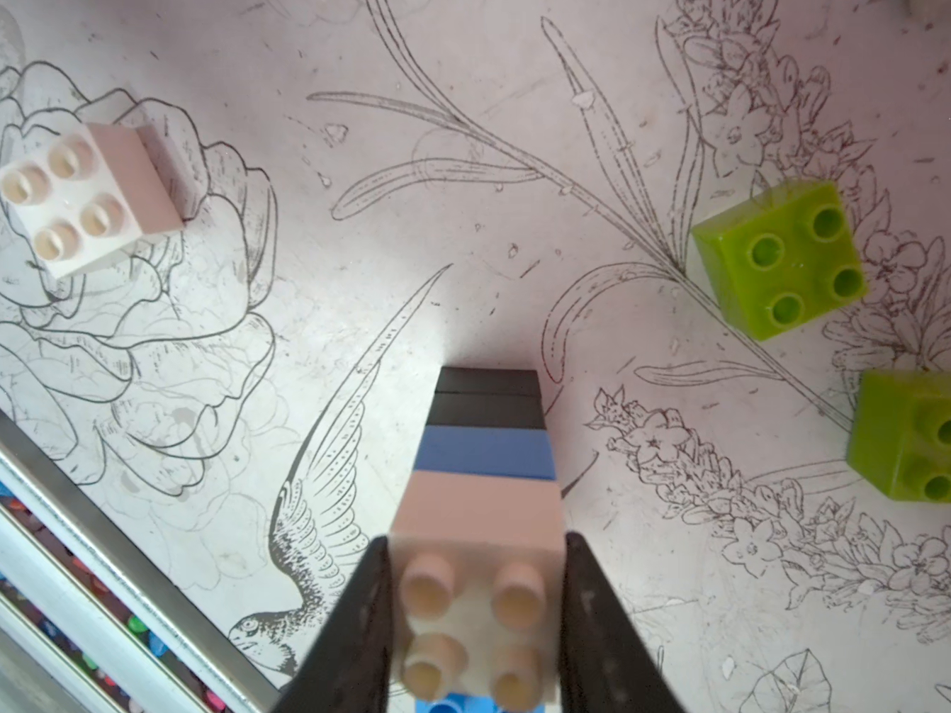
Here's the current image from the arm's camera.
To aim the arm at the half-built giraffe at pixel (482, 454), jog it 0.1 cm right and 0.6 cm up.
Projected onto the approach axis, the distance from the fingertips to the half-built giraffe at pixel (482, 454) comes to 2.1 cm.
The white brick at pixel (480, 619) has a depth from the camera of 8.5 cm.
